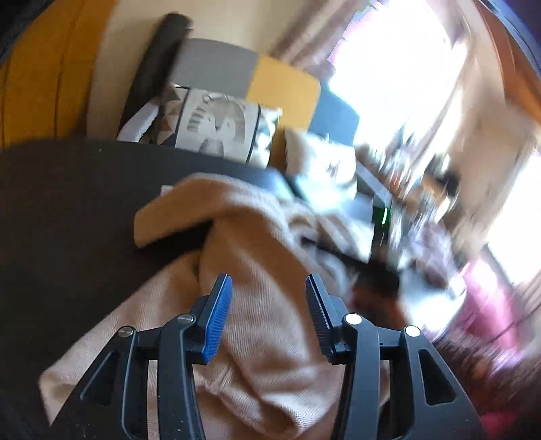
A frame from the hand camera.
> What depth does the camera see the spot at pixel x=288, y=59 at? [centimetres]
90.4 centimetres
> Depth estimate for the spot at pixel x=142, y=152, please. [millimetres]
412 millimetres
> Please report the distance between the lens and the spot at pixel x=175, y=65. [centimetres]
65.7 centimetres
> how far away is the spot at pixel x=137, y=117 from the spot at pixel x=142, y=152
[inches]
13.3 inches
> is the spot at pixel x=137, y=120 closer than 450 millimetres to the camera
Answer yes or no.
No
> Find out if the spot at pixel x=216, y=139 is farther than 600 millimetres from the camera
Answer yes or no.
Yes
